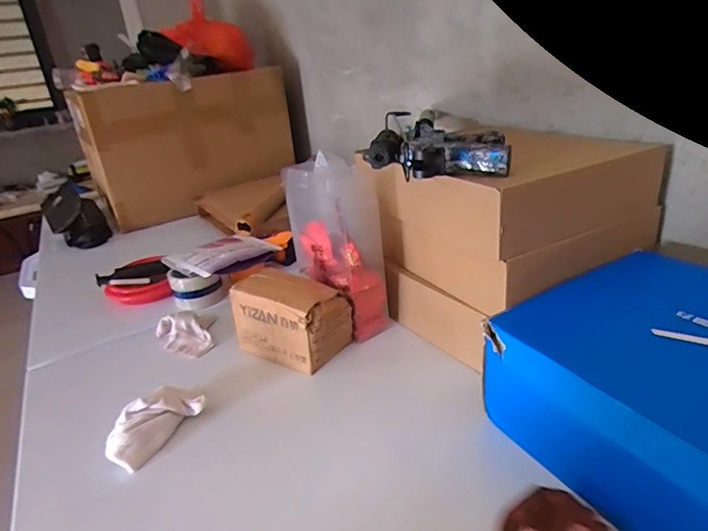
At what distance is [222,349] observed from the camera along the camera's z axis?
72.8cm

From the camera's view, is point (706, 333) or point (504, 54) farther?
point (504, 54)

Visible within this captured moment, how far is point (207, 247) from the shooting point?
92.7 cm

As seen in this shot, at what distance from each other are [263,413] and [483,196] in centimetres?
34.7

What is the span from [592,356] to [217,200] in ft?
3.430

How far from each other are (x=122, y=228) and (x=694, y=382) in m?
1.344

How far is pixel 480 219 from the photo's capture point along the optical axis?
51.7 centimetres

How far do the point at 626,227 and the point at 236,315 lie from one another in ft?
1.759

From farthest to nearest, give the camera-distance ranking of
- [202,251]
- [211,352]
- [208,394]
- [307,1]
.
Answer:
[307,1], [202,251], [211,352], [208,394]

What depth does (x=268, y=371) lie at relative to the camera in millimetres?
658

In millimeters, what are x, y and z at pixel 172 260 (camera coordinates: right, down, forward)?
(-332, -10, 882)

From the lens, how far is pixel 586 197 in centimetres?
56.8

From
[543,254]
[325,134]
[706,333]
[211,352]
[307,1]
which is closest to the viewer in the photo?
[706,333]

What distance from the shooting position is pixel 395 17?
1.033 metres

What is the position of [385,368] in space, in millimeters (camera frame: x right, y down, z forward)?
(40, 134, 630)

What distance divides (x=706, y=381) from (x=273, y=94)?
1346 millimetres

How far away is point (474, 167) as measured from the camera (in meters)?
0.534

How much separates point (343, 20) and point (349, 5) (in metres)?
0.060

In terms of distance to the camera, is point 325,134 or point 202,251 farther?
point 325,134

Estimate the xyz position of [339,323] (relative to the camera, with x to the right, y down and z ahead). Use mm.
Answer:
(-19, 79, 653)

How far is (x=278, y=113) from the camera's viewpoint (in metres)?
1.505

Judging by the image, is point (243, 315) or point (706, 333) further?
point (243, 315)

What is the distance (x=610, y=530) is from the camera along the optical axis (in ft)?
1.251
